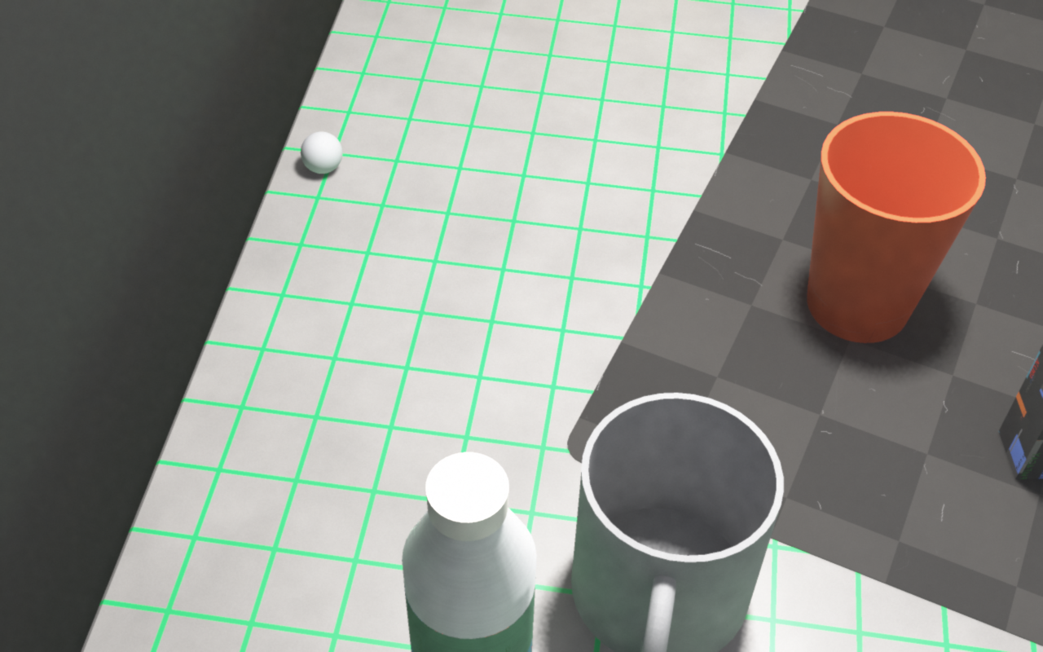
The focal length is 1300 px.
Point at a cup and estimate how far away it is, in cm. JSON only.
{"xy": [877, 247], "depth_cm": 66.4}
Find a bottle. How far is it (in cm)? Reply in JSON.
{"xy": [469, 564], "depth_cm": 48.0}
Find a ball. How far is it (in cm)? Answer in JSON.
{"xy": [321, 152], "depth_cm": 79.7}
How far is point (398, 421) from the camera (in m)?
0.693
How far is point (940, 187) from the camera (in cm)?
70.3
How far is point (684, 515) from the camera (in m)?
0.654
